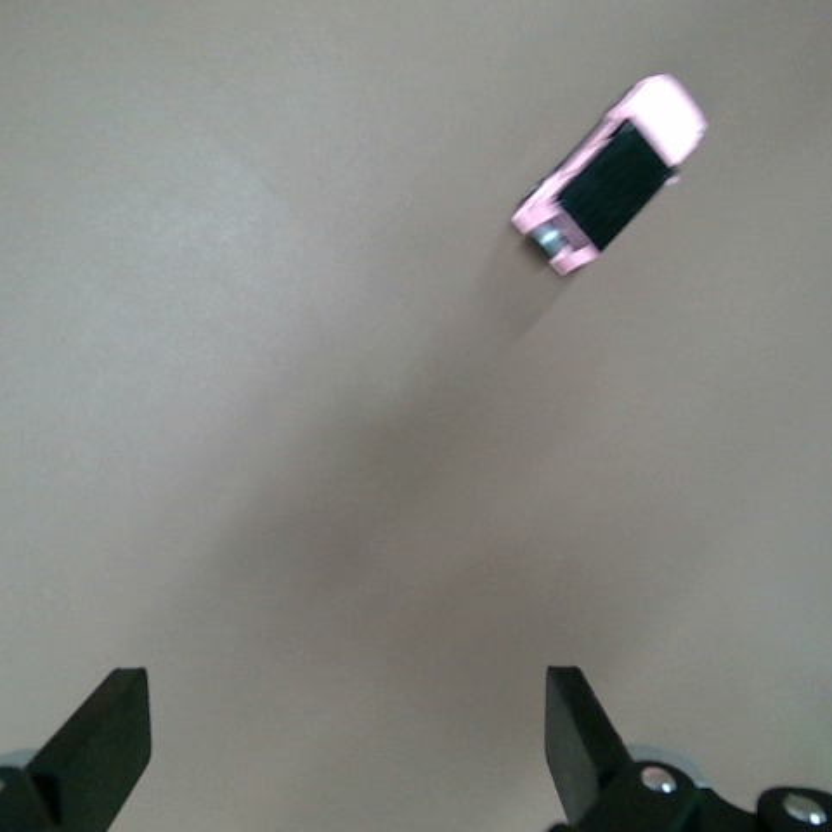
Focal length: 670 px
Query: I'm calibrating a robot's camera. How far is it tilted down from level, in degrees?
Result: 77°
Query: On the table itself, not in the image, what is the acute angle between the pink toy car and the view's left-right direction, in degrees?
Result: 46°
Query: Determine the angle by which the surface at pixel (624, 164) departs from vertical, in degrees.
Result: 83°
